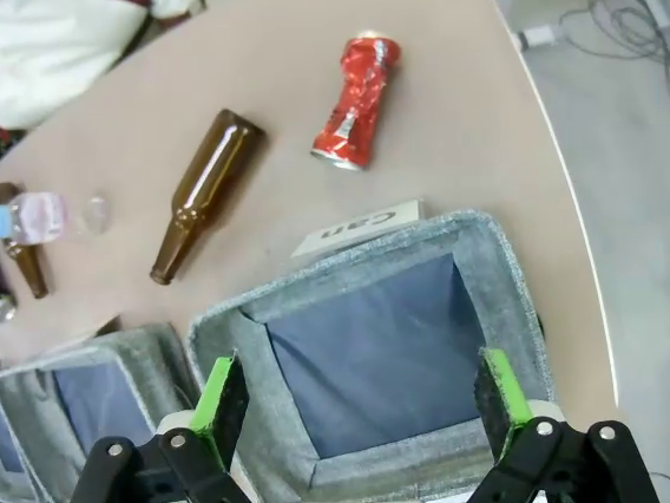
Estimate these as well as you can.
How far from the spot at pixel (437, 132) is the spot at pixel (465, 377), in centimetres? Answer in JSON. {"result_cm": 23.3}
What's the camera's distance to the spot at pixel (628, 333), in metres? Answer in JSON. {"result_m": 1.045}
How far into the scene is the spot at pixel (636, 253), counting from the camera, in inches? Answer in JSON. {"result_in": 40.6}
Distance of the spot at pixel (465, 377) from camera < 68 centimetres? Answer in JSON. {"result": true}
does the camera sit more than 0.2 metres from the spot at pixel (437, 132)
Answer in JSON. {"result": true}
